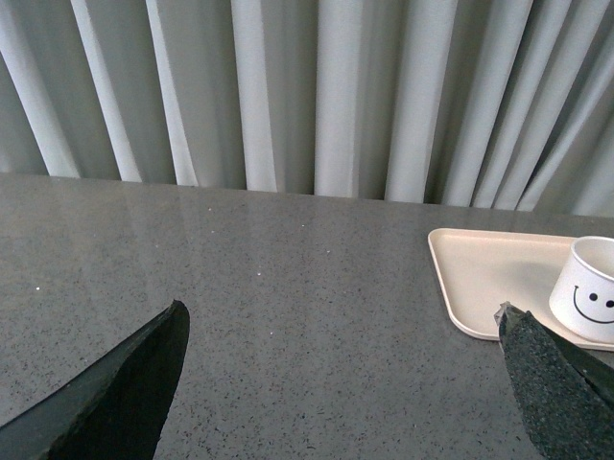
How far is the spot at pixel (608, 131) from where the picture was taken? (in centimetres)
Maybe 59.9 centimetres.
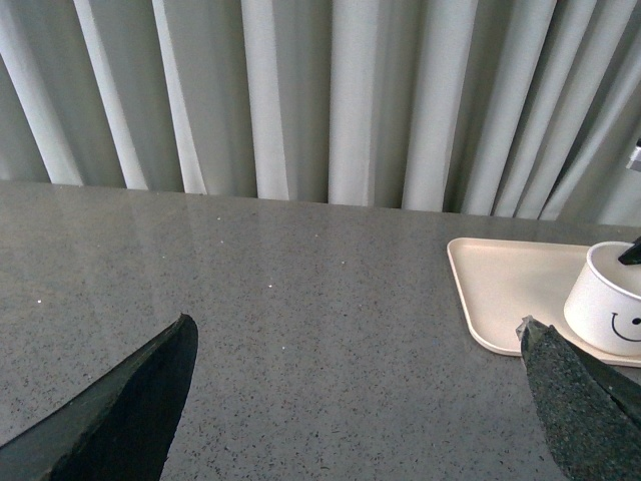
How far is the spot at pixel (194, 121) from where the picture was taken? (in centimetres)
Maybe 63.6 centimetres.
